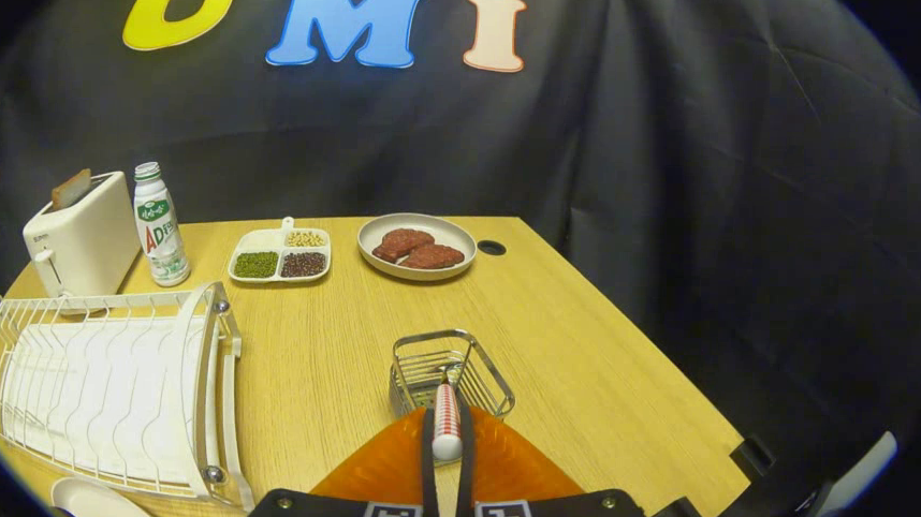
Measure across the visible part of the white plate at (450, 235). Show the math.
Physical size ≈ 19.5 cm
Opposite edges: (359, 247), (476, 247)
Size in the image = 476 - 359 = 117 px
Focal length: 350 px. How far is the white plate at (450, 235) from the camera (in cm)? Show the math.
Depth = focal length × physical size / size in the image = 350 × 19.5 / 117 = 58.3 cm
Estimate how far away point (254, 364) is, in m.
0.327
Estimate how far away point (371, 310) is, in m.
0.441
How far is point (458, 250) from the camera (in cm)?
58.3
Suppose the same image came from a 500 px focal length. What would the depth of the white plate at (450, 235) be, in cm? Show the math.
Depth = focal length × physical size / size in the image = 500 × 19.5 / 117 = 83.3 cm
